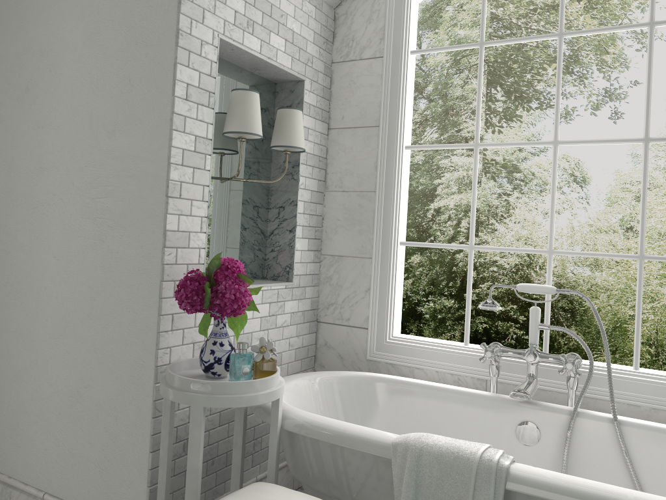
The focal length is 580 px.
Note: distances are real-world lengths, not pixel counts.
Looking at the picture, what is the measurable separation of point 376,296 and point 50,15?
212 centimetres

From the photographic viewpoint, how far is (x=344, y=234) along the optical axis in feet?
10.7

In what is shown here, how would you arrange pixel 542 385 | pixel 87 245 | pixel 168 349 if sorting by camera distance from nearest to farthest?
pixel 168 349, pixel 87 245, pixel 542 385

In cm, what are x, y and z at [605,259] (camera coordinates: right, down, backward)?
(341, 42, -721)

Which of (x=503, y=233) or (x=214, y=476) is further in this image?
(x=503, y=233)

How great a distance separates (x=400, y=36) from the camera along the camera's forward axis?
3141 mm

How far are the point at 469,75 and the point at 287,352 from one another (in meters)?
6.24

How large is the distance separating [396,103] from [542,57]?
5425mm

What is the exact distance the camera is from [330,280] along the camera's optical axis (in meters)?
3.29

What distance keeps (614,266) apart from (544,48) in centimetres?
300

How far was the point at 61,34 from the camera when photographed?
2666 millimetres

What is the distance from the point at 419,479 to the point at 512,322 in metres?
6.34

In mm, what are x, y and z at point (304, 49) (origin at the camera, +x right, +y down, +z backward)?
(-155, -945, -3087)

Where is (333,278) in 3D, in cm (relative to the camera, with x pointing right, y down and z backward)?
(0, 30, -328)

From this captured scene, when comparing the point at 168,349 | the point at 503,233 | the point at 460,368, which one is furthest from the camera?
the point at 503,233

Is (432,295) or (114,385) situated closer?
(114,385)

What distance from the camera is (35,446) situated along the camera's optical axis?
2612mm

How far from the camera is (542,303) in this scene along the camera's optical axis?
24.8ft

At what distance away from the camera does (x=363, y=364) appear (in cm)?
316

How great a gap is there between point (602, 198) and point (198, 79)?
20.6 feet

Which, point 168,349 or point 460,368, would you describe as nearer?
point 168,349

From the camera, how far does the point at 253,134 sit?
2549mm

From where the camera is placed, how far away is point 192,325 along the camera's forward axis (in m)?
2.43
